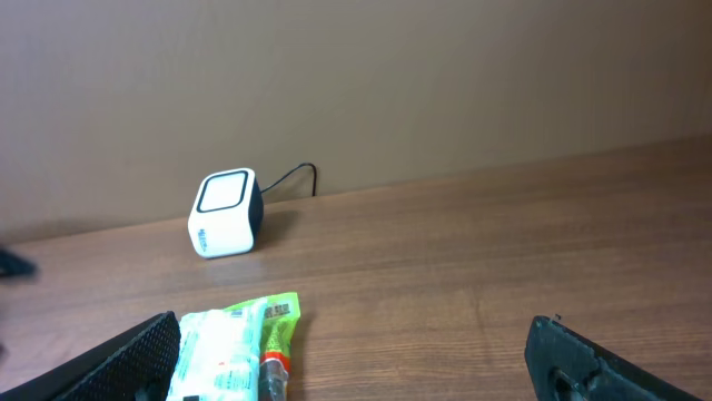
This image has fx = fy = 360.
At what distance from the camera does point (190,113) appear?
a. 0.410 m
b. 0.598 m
b
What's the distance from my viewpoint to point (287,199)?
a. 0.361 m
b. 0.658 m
b
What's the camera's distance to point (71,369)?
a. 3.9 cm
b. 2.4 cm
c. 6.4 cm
c
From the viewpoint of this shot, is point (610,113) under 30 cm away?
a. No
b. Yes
a
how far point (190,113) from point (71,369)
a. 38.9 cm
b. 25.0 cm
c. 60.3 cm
c
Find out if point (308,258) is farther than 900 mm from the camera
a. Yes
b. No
b
